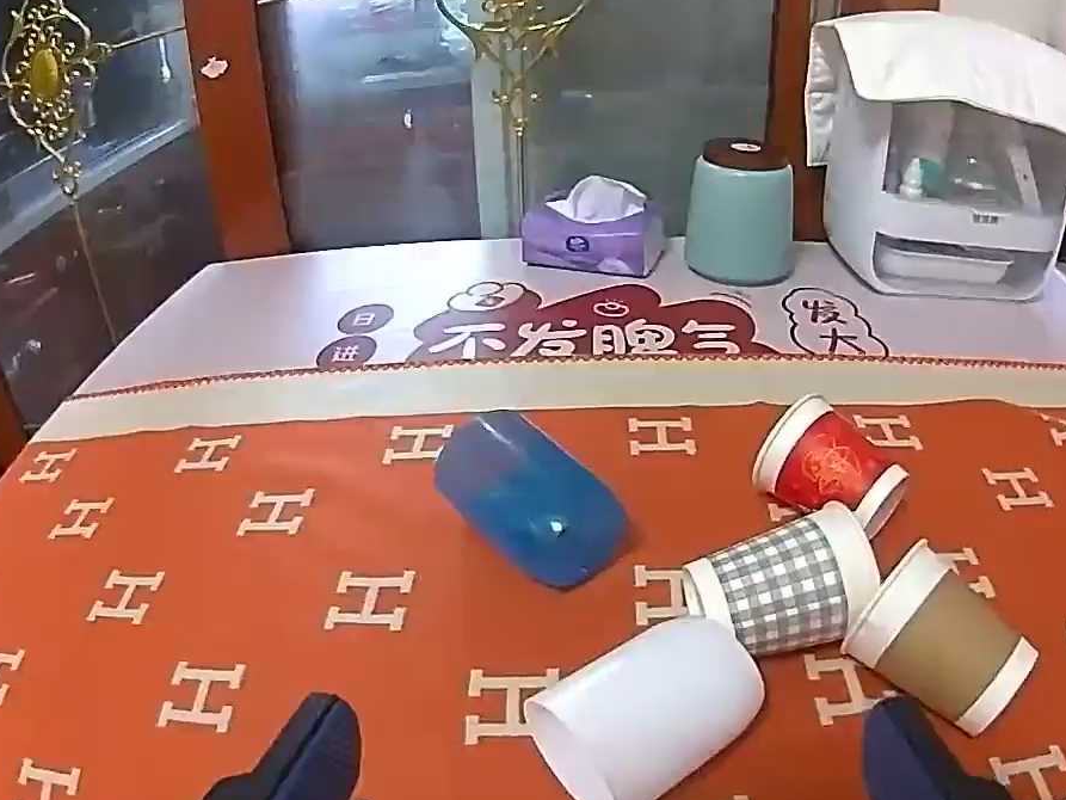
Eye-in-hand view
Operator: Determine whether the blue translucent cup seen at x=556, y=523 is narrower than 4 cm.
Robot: no
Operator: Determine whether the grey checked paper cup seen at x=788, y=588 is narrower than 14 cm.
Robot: yes
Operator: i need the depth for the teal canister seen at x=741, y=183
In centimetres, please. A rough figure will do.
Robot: 67
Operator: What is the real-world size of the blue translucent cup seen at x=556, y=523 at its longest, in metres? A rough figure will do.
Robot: 0.12
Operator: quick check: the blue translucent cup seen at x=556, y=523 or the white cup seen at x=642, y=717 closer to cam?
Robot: white cup
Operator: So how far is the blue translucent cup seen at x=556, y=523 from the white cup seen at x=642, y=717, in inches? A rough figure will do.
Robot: 5
